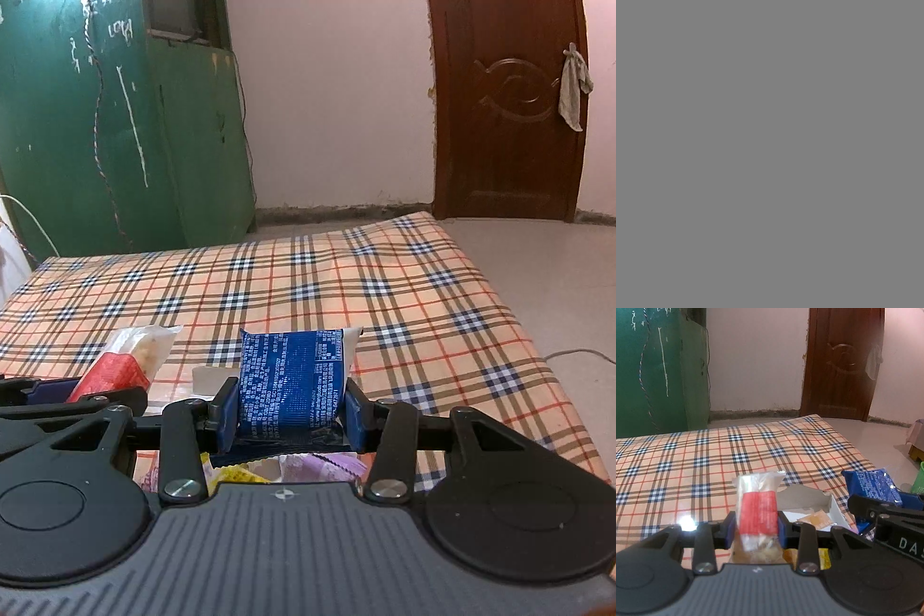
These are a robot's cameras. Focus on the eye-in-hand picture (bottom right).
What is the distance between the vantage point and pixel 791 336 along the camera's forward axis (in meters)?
1.224

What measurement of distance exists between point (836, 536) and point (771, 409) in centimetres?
162.0

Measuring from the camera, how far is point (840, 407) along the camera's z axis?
5.742 feet

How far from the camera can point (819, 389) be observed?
1.581 m

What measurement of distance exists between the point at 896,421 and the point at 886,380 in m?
0.695

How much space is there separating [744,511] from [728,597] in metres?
0.095

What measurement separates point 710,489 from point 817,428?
1.405 feet

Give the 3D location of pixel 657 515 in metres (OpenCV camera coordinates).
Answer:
(-0.210, 0.098, 0.271)

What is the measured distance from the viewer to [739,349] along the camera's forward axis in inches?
47.55

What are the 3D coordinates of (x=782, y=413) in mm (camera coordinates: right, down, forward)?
(120, -465, 1655)

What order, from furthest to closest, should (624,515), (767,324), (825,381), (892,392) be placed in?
(892,392)
(825,381)
(767,324)
(624,515)

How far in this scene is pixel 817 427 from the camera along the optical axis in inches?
24.03

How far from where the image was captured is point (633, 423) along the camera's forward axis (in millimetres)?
599

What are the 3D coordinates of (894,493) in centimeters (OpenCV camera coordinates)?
(12.3, 2.8, 14.1)

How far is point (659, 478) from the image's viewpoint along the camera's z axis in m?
0.351

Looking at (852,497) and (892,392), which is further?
(892,392)

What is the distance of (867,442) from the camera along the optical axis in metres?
1.521

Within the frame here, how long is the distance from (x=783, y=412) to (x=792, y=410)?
9.8 cm

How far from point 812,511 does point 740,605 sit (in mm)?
280

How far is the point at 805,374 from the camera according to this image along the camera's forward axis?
1.471 meters

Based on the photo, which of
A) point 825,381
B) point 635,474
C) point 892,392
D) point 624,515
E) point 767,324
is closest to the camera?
point 624,515

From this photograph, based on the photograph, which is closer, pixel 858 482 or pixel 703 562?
pixel 703 562

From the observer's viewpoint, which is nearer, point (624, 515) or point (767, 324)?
point (624, 515)
